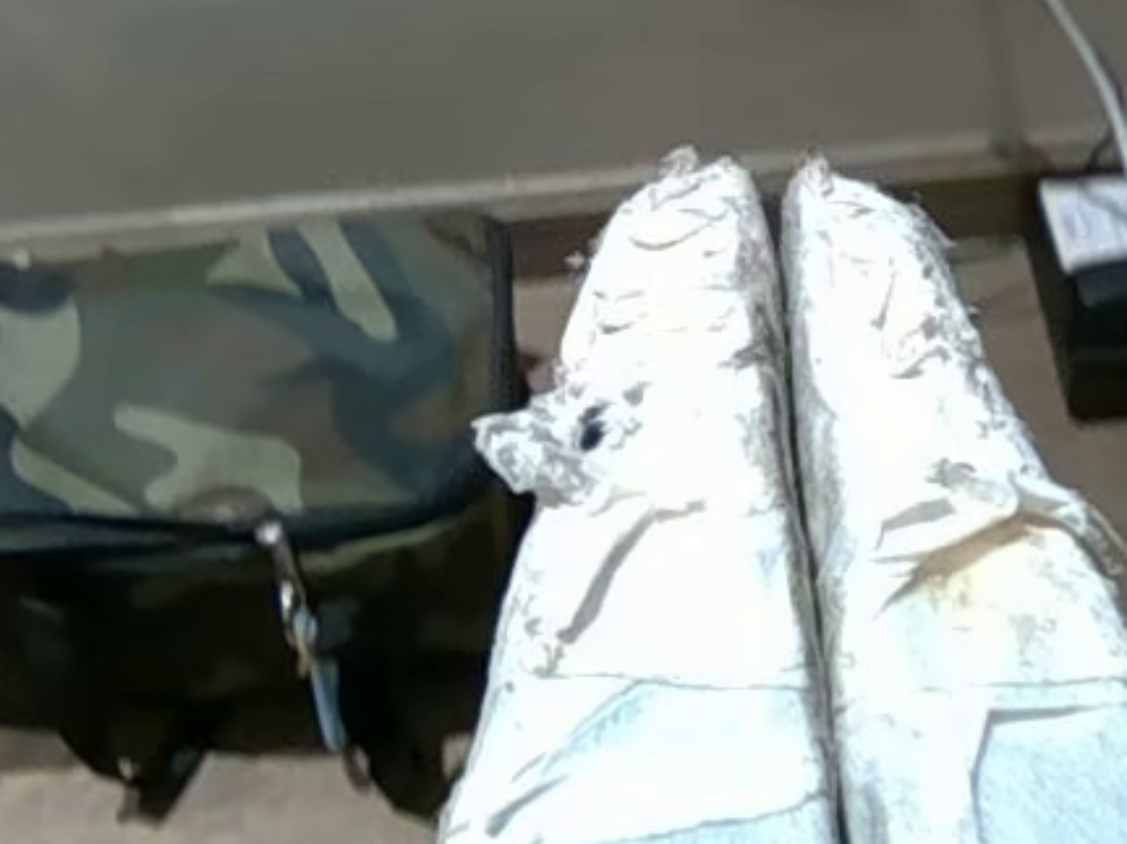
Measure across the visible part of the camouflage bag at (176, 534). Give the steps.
Physical size: about 27.5 cm
Edges: (174, 252), (179, 792)
Size in the image = sqrt((179 - 174)^2 + (792 - 252)^2) = 540 px
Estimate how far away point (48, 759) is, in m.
0.871
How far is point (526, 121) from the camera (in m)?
1.003
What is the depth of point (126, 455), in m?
0.786
